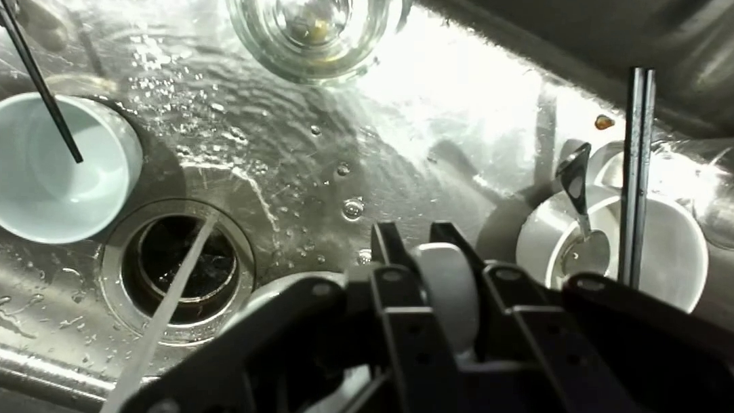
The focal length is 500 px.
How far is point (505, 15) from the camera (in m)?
0.339
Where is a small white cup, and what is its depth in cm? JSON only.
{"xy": [672, 249], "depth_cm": 33.3}
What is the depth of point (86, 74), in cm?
33.9
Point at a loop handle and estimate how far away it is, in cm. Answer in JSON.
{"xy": [449, 298], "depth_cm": 13.4}
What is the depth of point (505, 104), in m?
0.366
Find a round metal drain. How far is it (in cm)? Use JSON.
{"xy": [165, 249], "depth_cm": 38.5}
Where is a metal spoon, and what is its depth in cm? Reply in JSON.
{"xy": [586, 251], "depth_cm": 36.1}
